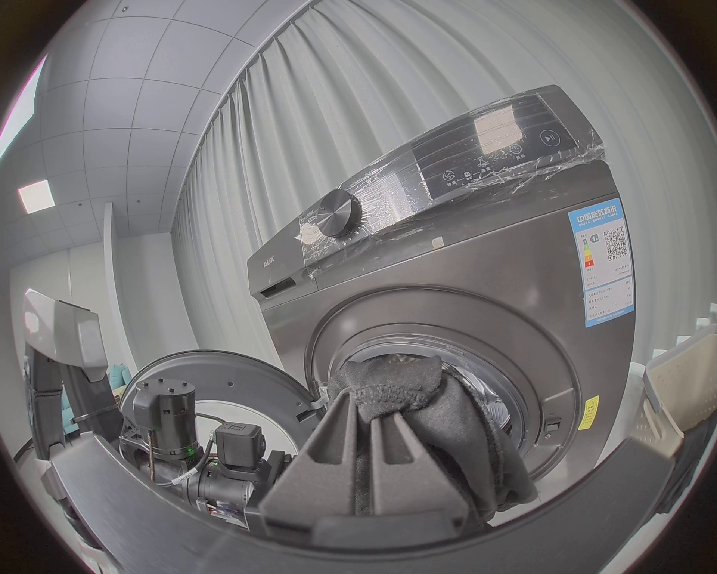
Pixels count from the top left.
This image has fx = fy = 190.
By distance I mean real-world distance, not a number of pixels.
Input: Compute the norm of the vector from point <195, 336> to point <408, 213>. Tell me briefly.
Output: Close to 166.2 inches.
Input: Compare the depth of point <404, 179> and point <305, 315>; which is closer to the camera? Tell me briefly.
Output: That's point <404, 179>.
Input: How much farther into the scene does point <202, 293> lie than point <226, 196>? Tell me briefly.
Output: Roughly 30.7 inches.
Input: Distance between point <305, 315> and point <404, 179> please
Tell me briefly.
Output: Close to 9.9 inches.
Input: camera to point <408, 213> distance pls
Tell me briefly.
Output: Close to 7.3 inches.
Input: Say which is nearer to the lens: point <254, 144> or point <195, 336>. Tell me briefly.
Output: It's point <254, 144>.
Input: Please estimate how far point <202, 293> lies from point <254, 144>. Tell me briefly.
Output: 78.5 inches
